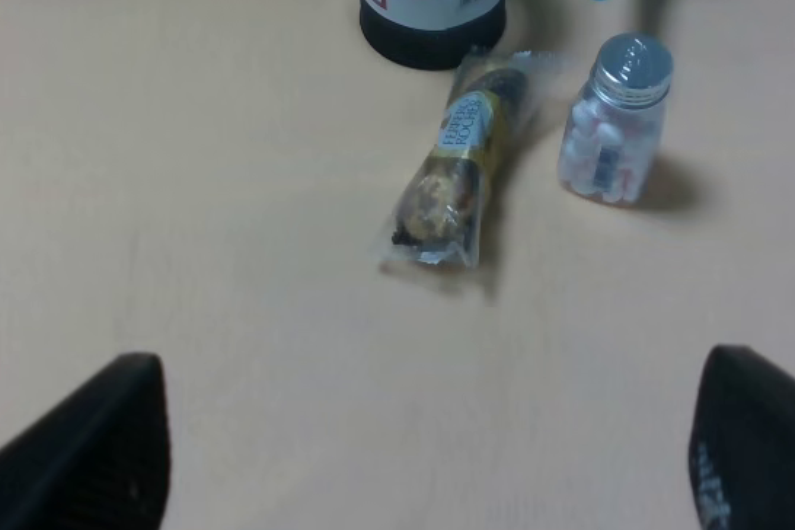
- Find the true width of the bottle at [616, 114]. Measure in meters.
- 0.038 m
